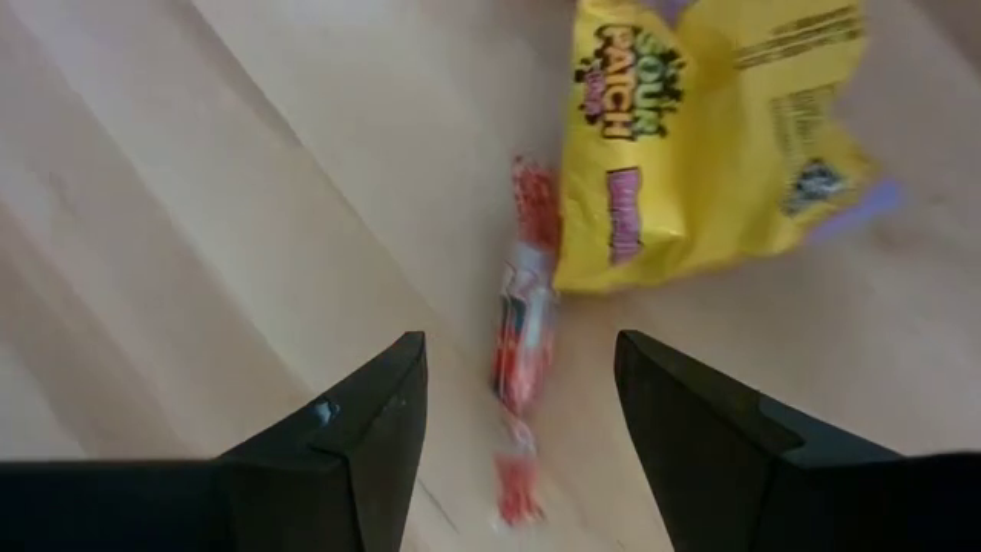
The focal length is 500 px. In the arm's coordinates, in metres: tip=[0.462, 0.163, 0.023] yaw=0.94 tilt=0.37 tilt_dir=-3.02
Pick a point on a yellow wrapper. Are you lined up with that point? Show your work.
Yellow wrapper: at (713, 163)
Going straight down, the gripper lands at: (547, 339)
Offset right in the image ~ 0.034 m
Offset up in the image ~ 0.041 m
Image right, in the arm's axes = (cos(yaw), sin(yaw)) = (cos(0.94), sin(0.94)) = (0.590, 0.808)
Image up, in the arm's axes = (-sin(yaw), cos(yaw)) = (-0.808, 0.590)
Move = offset right * image right + offset up * image up = 0.034 * (0.590, 0.808) + 0.041 * (-0.808, 0.590) = (-0.013, 0.052) m
Target = tip + move = (0.462, 0.163) + (-0.013, 0.052) = (0.449, 0.215) m
Length of the move = sqrt((-0.013)**2 + 0.052**2) = 0.054 m
Lined up (within 0.02 m)? 0.054 >= 0.02, so no
